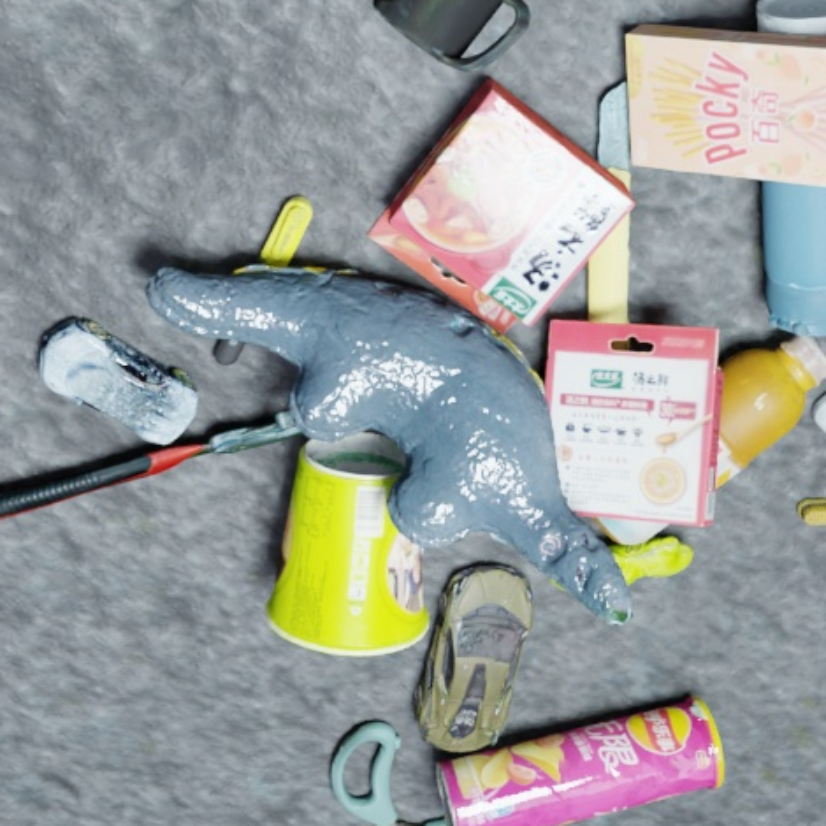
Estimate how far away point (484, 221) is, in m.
0.968
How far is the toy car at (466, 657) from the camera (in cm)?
118.2
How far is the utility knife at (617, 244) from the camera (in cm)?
103.2
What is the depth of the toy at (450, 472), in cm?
100.4
